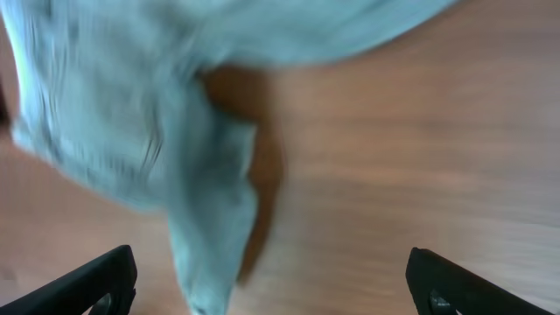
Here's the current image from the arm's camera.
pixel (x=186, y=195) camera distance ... 11 in
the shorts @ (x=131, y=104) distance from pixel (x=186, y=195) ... 5 in
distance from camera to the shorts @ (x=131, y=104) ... 12 in
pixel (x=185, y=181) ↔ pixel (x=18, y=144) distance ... 12 in
